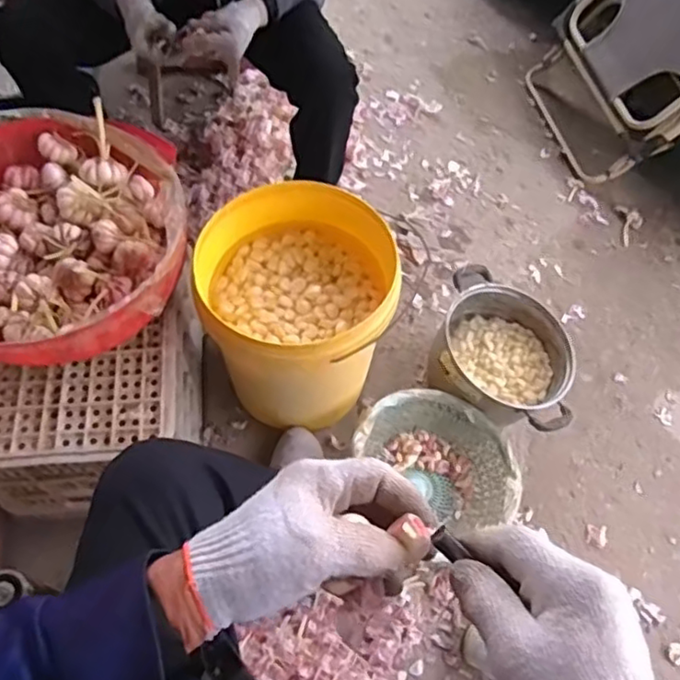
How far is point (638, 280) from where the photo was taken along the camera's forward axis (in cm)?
200.3

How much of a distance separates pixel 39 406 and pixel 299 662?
2.024 ft

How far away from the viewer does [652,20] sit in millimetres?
2113

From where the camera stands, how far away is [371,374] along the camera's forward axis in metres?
1.458

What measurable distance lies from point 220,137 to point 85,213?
2.265ft

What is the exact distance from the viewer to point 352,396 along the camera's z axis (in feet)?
4.265

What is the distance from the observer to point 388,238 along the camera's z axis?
3.549ft

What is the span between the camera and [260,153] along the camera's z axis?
5.638ft

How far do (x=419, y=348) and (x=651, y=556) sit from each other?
72.2cm

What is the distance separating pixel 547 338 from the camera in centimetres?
146.9

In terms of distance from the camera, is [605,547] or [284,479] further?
[605,547]

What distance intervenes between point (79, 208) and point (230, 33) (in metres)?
0.472

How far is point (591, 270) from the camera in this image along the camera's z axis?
1.946m

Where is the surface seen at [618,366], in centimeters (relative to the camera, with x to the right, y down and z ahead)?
(76.1, 7.8, 173.1)

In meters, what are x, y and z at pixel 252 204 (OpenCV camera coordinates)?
(-0.149, -0.227, 1.117)

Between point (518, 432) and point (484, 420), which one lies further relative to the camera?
point (518, 432)

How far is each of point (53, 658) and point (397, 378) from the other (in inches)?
47.21

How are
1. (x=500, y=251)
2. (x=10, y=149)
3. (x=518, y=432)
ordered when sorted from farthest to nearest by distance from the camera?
(x=500, y=251) → (x=518, y=432) → (x=10, y=149)

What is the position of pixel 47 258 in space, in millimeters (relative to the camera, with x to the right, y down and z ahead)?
(-476, -129, 1055)

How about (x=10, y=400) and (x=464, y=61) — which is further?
(x=464, y=61)

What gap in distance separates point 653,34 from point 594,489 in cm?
150.8

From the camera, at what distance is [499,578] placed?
1.177ft

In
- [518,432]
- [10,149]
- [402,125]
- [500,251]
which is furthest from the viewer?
[402,125]
